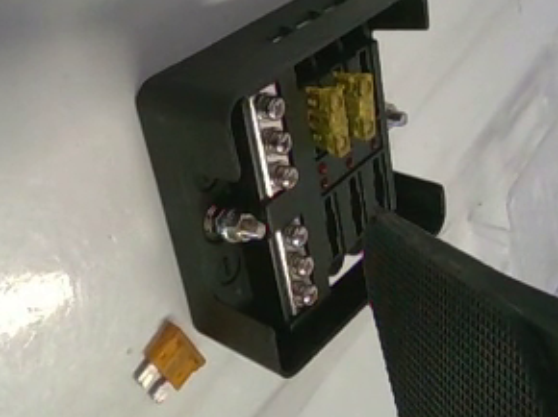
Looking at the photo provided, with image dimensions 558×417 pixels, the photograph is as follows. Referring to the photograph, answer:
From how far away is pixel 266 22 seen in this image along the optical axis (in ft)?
0.700

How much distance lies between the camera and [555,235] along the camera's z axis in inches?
16.30

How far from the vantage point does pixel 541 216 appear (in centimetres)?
39.4

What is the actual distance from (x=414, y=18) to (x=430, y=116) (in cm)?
8.6

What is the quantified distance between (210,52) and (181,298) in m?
0.072

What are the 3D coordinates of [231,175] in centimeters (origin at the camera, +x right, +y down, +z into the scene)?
(-1.1, -0.8, 17.9)

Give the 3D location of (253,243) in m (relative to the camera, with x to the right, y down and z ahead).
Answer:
(-0.008, 0.009, 0.211)

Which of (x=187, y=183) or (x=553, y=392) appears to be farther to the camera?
(x=187, y=183)

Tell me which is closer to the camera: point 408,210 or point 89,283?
point 89,283

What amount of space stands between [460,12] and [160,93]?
0.168 m

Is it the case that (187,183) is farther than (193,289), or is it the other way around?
(193,289)

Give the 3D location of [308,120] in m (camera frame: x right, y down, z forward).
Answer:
(0.008, -0.024, 0.208)

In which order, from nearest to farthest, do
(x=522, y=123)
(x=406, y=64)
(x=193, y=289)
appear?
(x=193, y=289) < (x=406, y=64) < (x=522, y=123)

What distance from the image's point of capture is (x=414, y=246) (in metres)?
0.129

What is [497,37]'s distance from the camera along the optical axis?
337 mm

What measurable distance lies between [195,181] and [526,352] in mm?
115

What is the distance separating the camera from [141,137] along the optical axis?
194mm

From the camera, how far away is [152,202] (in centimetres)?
20.3

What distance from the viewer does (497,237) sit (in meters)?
0.367

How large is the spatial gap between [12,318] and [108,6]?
0.079 meters

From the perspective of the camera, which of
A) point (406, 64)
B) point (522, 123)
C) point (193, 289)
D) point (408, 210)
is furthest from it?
point (522, 123)

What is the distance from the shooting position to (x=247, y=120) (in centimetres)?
18.8

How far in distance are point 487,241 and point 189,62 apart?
0.216m
